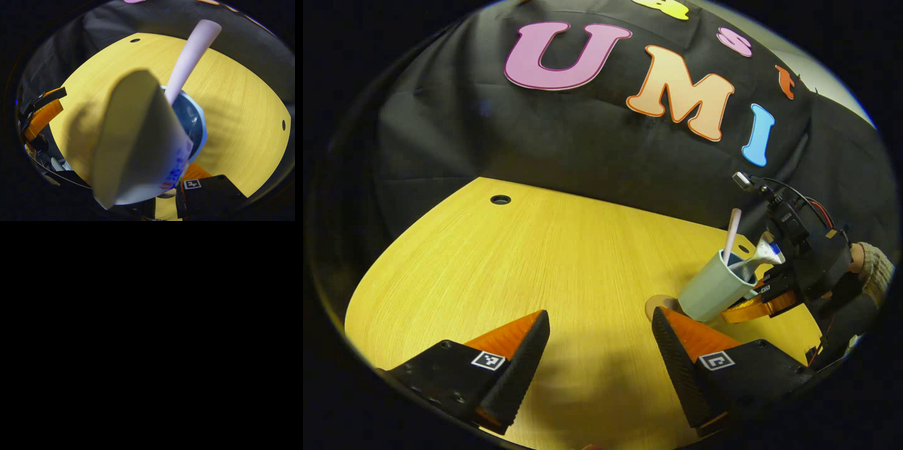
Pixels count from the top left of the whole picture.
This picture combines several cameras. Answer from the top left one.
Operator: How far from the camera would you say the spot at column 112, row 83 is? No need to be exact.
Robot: About 11 in.
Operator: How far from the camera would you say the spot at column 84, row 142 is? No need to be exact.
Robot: About 9 in.
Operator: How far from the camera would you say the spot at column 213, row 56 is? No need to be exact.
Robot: About 10 in.
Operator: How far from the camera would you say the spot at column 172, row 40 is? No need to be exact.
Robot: About 13 in.
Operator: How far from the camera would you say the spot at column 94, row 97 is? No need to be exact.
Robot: About 11 in.
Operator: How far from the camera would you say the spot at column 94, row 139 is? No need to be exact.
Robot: About 9 in.
